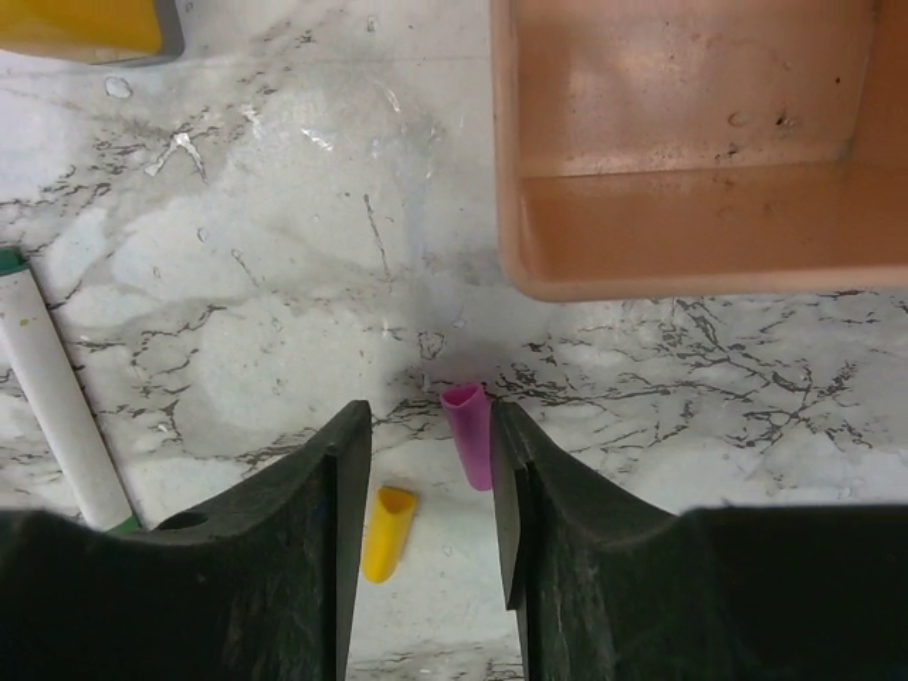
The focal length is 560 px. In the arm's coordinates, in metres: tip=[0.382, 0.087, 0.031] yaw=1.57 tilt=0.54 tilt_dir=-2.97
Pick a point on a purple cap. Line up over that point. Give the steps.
Purple cap: pixel (470, 433)
Spot straight below the gripper: (437, 388)
Offset right in the image ≈ 0.009 m
Offset up in the image ≈ -0.014 m
Image right, in the arm's axes = (cos(yaw), sin(yaw)) = (cos(1.57), sin(1.57)) = (0.001, 1.000)
Image up, in the arm's axes = (-sin(yaw), cos(yaw)) = (-1.000, 0.001)
Move = offset right · image right + offset up · image up = 0.009 · (0.001, 1.000) + (-0.014) · (-1.000, 0.001) = (0.014, 0.009) m
New position = tip + move = (0.382, 0.087) + (0.014, 0.009) = (0.396, 0.096) m
Length of the move = √(0.014² + 0.009²) = 0.017 m
Lined up before the move (within 0.02 m)? 0.017 < 0.02, so yes
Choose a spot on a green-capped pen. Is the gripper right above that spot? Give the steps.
Green-capped pen: pixel (56, 410)
Spot straight below the gripper: (437, 388)
Offset right in the image ≈ -0.113 m
Offset up in the image ≈ -0.008 m
Image right, in the arm's axes = (cos(yaw), sin(yaw)) = (cos(1.57), sin(1.57)) = (0.001, 1.000)
Image up, in the arm's axes = (-sin(yaw), cos(yaw)) = (-1.000, 0.001)
Move = offset right · image right + offset up · image up = -0.113 · (0.001, 1.000) + (-0.008) · (-1.000, 0.001) = (0.008, -0.113) m
New position = tip + move = (0.382, 0.087) + (0.008, -0.113) = (0.390, -0.026) m
Length of the move = √(0.008² + (-0.113)²) = 0.113 m
Lined up (within 0.02 m)? 0.113 ≥ 0.02, so no
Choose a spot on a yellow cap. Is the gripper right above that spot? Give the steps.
Yellow cap: pixel (386, 534)
Spot straight below the gripper: (437, 388)
Offset right in the image ≈ -0.016 m
Offset up in the image ≈ -0.047 m
Image right, in the arm's axes = (cos(yaw), sin(yaw)) = (cos(1.57), sin(1.57)) = (0.001, 1.000)
Image up, in the arm's axes = (-sin(yaw), cos(yaw)) = (-1.000, 0.001)
Move = offset right · image right + offset up · image up = -0.016 · (0.001, 1.000) + (-0.047) · (-1.000, 0.001) = (0.047, -0.016) m
New position = tip + move = (0.382, 0.087) + (0.047, -0.016) = (0.429, 0.071) m
Length of the move = √(0.047² + (-0.016)²) = 0.050 m
Lined up (within 0.02 m)? 0.050 ≥ 0.02, so no
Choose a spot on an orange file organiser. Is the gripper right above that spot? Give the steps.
Orange file organiser: pixel (695, 142)
Spot straight below the gripper: (437, 388)
Offset right in the image ≈ 0.062 m
Offset up in the image ≈ 0.068 m
Image right, in the arm's axes = (cos(yaw), sin(yaw)) = (cos(1.57), sin(1.57)) = (0.001, 1.000)
Image up, in the arm's axes = (-sin(yaw), cos(yaw)) = (-1.000, 0.001)
Move = offset right · image right + offset up · image up = 0.062 · (0.001, 1.000) + 0.068 · (-1.000, 0.001) = (-0.068, 0.062) m
New position = tip + move = (0.382, 0.087) + (-0.068, 0.062) = (0.314, 0.149) m
Length of the move = √((-0.068)² + 0.062²) = 0.092 m
Lined up (within 0.02 m)? 0.092 ≥ 0.02, so no
